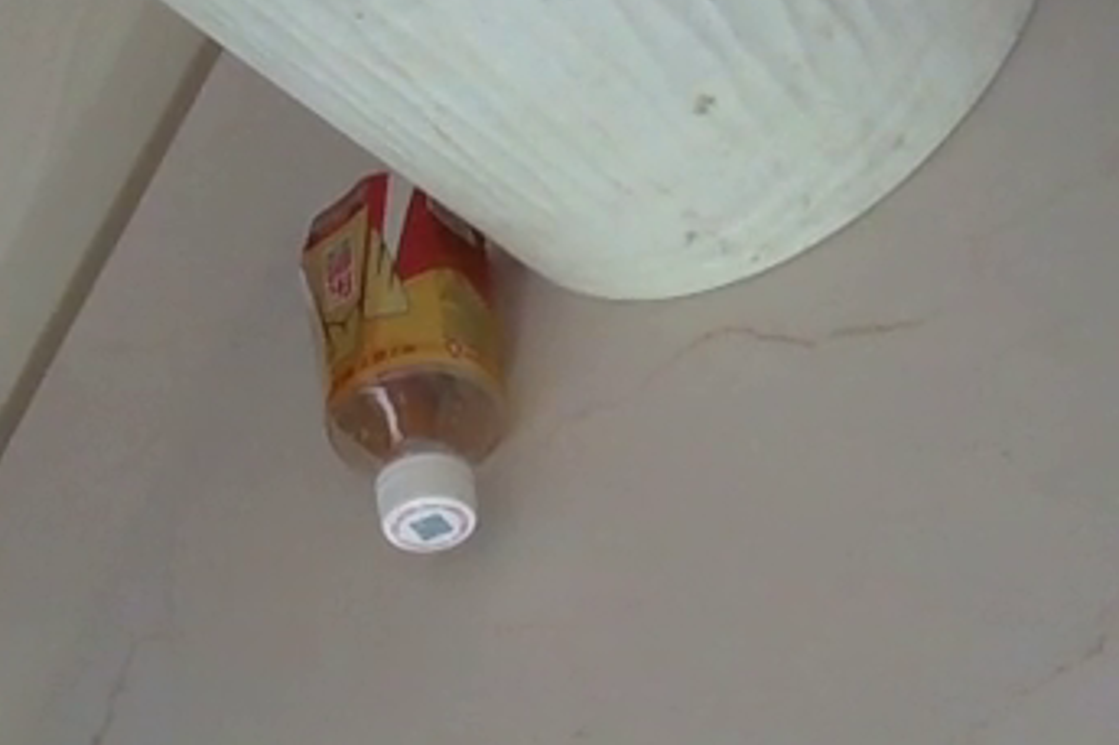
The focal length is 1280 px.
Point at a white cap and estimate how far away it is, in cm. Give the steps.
Pixel: (427, 502)
Edge pixels: (421, 454), (432, 551)
Apparent size = sqrt((432 - 421)**2 + (551 - 454)**2) = 98 px
Real size ~ 3.1 cm
Depth = focal length * real size / apparent size = 1280 * 3.1 / 98 = 40.5 cm
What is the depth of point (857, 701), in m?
0.320
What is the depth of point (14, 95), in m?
0.677
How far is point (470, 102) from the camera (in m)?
0.323
